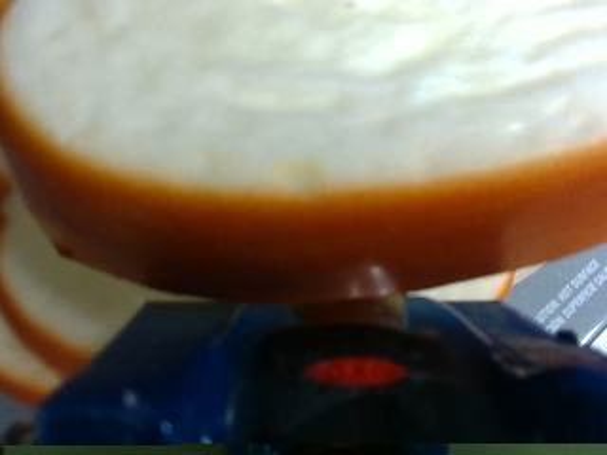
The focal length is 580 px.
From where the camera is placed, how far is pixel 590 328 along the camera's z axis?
0.174 m

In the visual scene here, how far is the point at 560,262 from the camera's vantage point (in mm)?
180

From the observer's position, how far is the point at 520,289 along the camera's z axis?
17.3cm

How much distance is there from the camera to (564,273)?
7.03 inches
